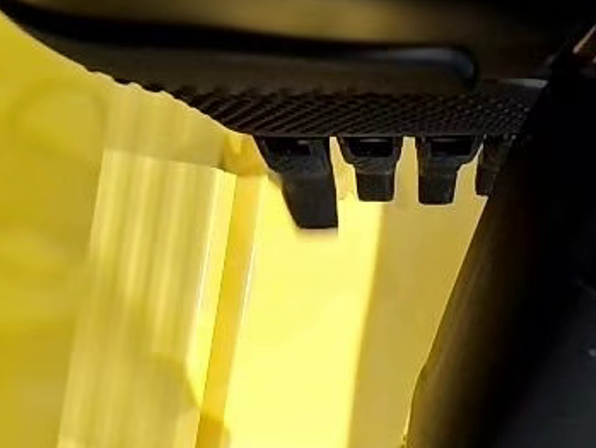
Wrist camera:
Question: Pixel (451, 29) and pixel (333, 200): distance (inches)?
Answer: 3.7 in

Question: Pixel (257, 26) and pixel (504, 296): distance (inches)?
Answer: 1.8 in

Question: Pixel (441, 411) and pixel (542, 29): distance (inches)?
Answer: 2.3 in

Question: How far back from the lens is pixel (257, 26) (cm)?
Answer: 6.6 cm

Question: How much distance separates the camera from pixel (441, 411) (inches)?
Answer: 3.2 in

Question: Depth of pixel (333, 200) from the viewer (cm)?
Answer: 15.2 cm

